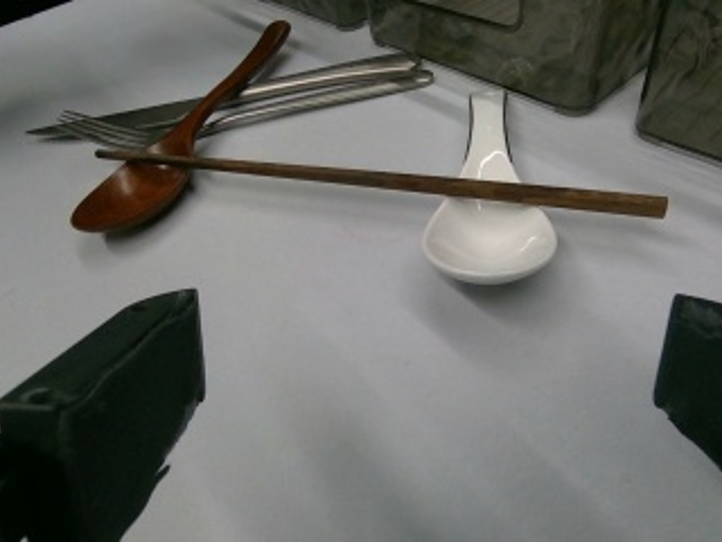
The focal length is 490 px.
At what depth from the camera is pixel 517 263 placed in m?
0.149

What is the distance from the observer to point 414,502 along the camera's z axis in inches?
4.89

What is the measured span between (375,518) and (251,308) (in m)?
0.085

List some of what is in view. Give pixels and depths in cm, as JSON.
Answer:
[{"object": "wooden spoon", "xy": [143, 188], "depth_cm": 22.7}, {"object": "fork", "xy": [138, 136], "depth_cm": 27.0}, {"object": "white spoon", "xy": [488, 231], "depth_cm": 16.7}]

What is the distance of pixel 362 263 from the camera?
0.181 meters

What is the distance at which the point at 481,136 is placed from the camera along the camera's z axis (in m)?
0.196

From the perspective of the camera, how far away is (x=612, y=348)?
0.456 feet

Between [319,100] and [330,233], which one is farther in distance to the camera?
[319,100]

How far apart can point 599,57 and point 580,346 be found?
0.127 metres

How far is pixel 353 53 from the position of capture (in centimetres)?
29.4

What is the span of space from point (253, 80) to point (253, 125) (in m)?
0.053

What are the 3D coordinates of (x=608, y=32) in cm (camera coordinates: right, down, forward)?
(9.9, -9.5, 19.1)

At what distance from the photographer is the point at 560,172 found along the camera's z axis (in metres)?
0.191

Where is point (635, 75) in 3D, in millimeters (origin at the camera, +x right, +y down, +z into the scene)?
(128, -91, 222)

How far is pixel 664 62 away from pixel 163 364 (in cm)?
19.4

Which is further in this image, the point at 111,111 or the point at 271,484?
the point at 111,111

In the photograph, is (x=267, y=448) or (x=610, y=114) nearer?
(x=267, y=448)

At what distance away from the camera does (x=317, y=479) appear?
0.437ft
